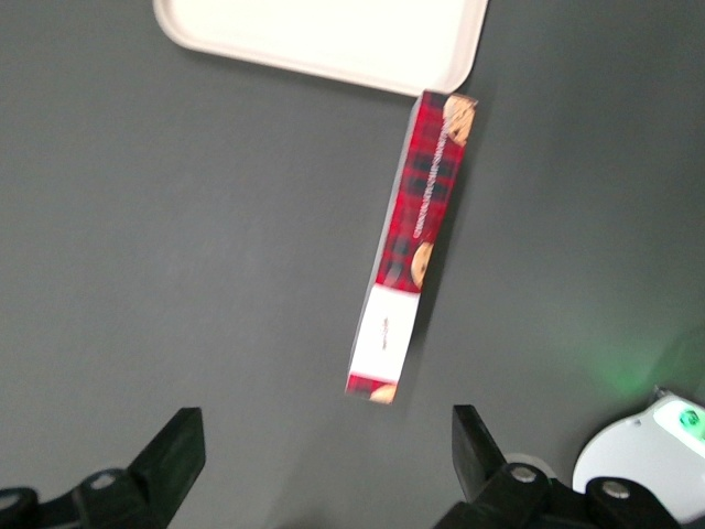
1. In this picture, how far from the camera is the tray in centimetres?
36.2 cm
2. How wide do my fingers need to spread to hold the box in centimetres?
3.9 cm
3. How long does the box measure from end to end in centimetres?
23.0 cm
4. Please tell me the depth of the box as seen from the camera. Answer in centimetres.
31.4 cm
